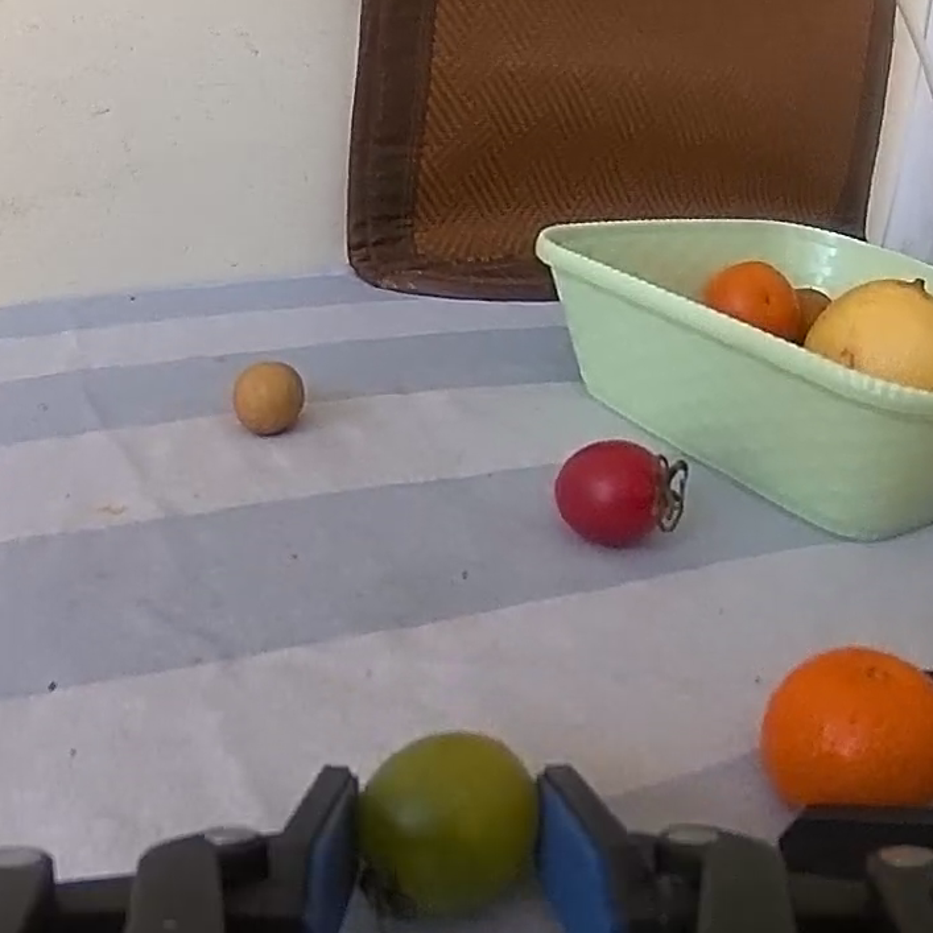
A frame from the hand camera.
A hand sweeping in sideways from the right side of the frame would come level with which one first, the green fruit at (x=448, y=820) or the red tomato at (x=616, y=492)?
the red tomato
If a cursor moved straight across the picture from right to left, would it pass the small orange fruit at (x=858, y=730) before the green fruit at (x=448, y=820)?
yes
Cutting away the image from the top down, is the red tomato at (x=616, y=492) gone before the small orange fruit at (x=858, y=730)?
yes
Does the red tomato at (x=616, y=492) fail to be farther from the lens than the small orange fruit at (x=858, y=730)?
no
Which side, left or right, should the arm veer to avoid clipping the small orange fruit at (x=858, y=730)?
left
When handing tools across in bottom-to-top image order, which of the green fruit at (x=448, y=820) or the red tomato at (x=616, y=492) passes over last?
the red tomato
